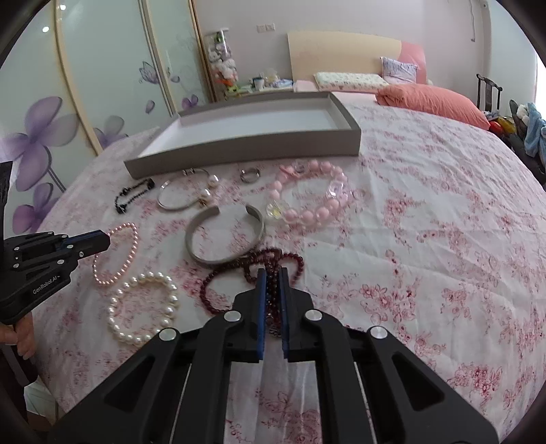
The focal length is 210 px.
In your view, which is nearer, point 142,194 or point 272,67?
point 142,194

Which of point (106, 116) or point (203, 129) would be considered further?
point (106, 116)

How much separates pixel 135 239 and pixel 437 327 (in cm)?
26.3

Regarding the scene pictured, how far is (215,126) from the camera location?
349 millimetres

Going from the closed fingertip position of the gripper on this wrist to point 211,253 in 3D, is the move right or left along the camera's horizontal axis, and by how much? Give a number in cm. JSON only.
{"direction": "left", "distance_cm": 4.8}

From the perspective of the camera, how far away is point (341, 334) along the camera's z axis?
0.203ft

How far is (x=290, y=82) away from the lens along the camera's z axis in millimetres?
1662

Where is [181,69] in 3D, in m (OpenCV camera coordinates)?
(-0.761, -1.264, 1.286)

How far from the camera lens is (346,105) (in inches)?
14.30

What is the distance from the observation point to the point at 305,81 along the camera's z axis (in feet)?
5.538

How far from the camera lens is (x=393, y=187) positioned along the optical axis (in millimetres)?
181

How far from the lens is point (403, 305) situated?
10.8cm

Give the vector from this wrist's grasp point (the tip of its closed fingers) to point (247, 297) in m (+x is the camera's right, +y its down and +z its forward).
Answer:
(-0.012, -0.003, -0.041)

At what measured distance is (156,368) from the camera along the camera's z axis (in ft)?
0.145

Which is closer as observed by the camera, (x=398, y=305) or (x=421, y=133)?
(x=398, y=305)

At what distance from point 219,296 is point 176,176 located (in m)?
0.180

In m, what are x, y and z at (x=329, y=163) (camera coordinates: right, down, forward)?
(0.058, -0.059, 0.204)

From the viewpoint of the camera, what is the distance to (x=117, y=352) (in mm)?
102

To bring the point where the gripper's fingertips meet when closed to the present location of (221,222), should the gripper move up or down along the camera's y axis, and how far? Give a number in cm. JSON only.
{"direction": "up", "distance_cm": 3.6}

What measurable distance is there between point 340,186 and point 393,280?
102 millimetres

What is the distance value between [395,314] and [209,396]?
11.5cm

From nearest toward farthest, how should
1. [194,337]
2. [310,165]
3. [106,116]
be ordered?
[194,337] < [310,165] < [106,116]

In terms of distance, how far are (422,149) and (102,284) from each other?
16.35 inches

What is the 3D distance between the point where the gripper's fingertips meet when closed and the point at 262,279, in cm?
2.8

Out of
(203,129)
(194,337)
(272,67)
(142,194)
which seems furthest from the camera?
(272,67)

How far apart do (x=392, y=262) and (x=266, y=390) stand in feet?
0.385

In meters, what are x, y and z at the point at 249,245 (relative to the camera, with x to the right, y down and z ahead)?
(-0.017, 0.017, 0.155)
